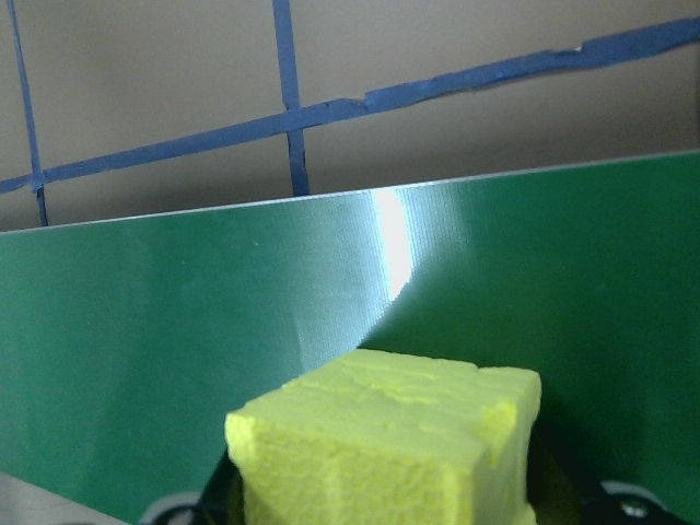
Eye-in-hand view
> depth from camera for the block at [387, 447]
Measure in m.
Approximately 0.097 m
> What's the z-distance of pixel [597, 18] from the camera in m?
Approximately 0.176 m
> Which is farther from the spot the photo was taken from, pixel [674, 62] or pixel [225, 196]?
Pixel [225, 196]
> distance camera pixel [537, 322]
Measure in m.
Approximately 0.134 m
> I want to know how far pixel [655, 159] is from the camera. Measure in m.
Approximately 0.113 m
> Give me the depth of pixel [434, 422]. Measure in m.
Approximately 0.107 m
